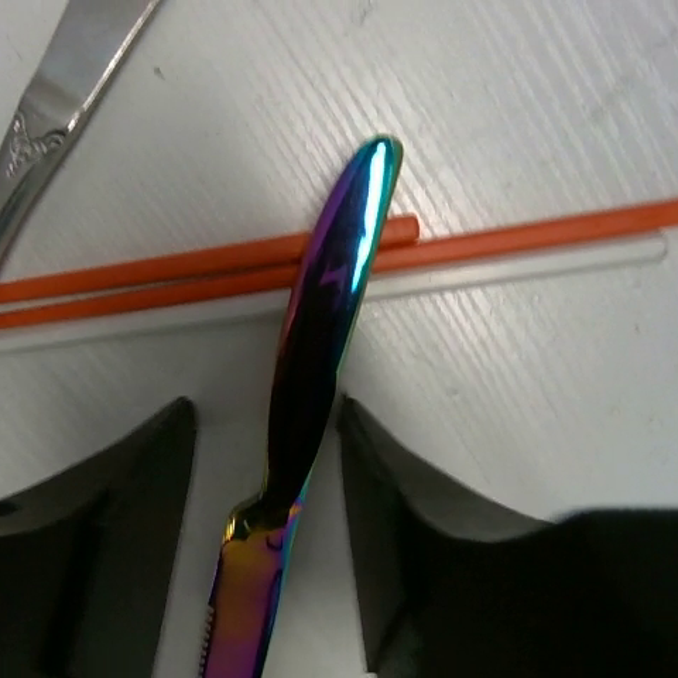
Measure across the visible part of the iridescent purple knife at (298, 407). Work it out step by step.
Real size ≈ 1.4 cm
Opposite edges: (272, 400), (328, 416)
Size in the image = √((328 − 272)² + (416 − 400)²) = 58 px
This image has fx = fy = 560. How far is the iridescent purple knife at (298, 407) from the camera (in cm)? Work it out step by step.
Depth = focal length × real size / size in the image = 560 × 1.4 / 58 = 13.5 cm
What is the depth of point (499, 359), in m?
0.147
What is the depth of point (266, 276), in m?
0.142
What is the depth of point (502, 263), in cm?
14.2
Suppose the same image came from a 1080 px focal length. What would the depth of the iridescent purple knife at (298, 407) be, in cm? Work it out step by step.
Depth = focal length × real size / size in the image = 1080 × 1.4 / 58 = 26.1 cm
